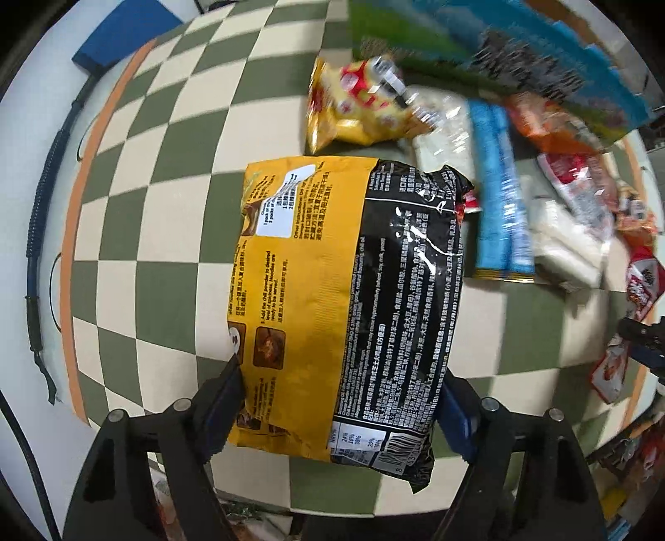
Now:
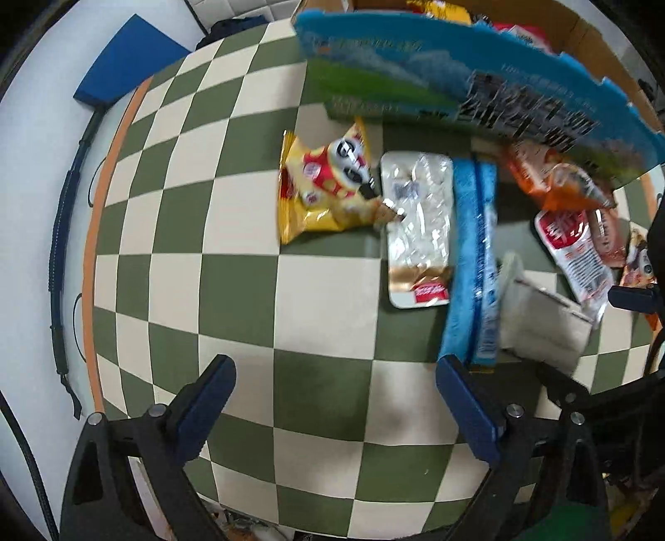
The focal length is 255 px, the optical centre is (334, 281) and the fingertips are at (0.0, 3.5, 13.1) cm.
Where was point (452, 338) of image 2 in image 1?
[488, 243]
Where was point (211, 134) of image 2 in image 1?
[226, 74]
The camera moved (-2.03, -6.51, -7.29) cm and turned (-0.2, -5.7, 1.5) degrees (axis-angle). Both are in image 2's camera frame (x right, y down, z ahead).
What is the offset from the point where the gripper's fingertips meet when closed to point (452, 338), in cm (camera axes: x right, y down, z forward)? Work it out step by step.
In image 1: (488, 243)
Lens distortion: too large to triangulate
Estimated depth ≈ 16.2 cm
Right of the camera ≈ 8.3 cm
Down from the camera ≈ 4.0 cm
Offset = (right, down, depth) − fingertips = (8.3, 4.0, 16.2) − (0.0, 3.5, 13.1) = (8.3, 0.5, 3.1) cm
Between the fingers? no
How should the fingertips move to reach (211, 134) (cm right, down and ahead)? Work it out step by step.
In image 1: (226, 74)
Lens distortion: too large to triangulate
Estimated depth ≈ 21.8 cm
Right of the camera ≈ -13.2 cm
Down from the camera ≈ -15.8 cm
Offset = (right, down, depth) − fingertips = (-13.2, -15.8, 21.8) − (0.0, 3.5, 13.1) = (-13.2, -19.3, 8.7) cm
Between the fingers? no
